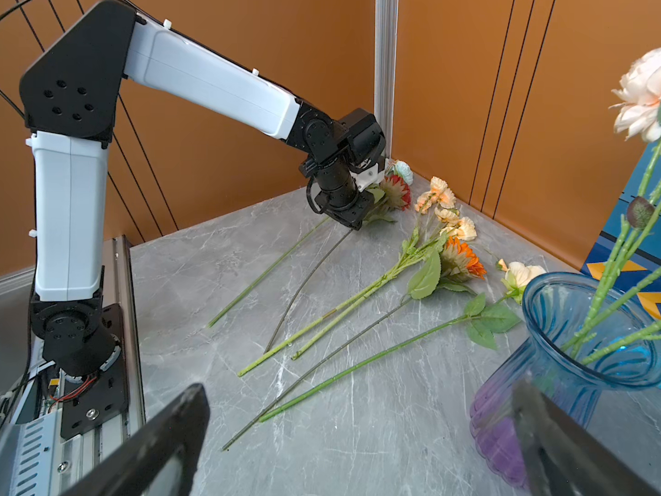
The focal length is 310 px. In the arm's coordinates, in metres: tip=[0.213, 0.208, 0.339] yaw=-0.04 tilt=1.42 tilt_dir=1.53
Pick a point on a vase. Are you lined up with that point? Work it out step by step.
Vase: at (557, 297)
Going straight down, the gripper lands: below the picture
Offset right in the picture ≈ 0.179 m
Offset up in the picture ≈ 0.147 m
Picture right, in the arm's axes = (cos(yaw), sin(yaw)) = (cos(-0.04), sin(-0.04)) = (0.999, -0.040)
Picture up, in the arm's axes = (-sin(yaw), cos(yaw)) = (0.040, 0.999)
Move = offset right * picture right + offset up * picture up = 0.179 * (0.999, -0.040) + 0.147 * (0.040, 0.999) = (0.185, 0.140) m
Goal = tip + move = (0.213, 0.208) + (0.185, 0.140) = (0.398, 0.348) m
Length of the move = sqrt(0.185^2 + 0.140^2) = 0.232 m
Lined up (within 0.02 m)? 0.232 >= 0.02, so no
